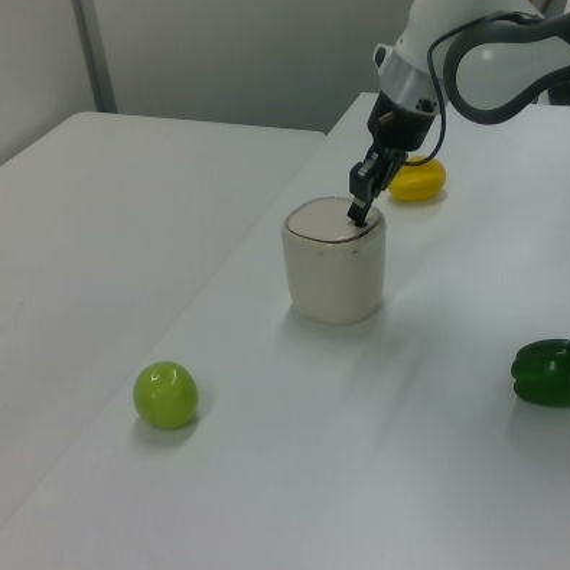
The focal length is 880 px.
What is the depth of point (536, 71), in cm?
88.4
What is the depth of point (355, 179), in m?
1.096
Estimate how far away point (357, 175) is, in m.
1.086
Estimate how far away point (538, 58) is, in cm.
87.8
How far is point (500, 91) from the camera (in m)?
0.897
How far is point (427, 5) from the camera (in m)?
0.976
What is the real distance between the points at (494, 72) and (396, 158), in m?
0.251
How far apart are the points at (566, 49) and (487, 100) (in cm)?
9.0
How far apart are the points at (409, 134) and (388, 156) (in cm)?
4.6
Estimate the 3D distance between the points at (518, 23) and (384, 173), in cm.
25.7
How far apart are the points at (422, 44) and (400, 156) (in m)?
0.163
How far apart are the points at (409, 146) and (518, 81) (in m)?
0.210
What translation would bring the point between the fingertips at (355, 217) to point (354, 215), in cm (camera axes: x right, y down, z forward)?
-0.3, 0.0, -1.5
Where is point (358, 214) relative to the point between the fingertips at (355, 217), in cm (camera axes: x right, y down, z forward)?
0.3, -0.1, -2.1
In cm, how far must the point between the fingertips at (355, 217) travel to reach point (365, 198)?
6.3
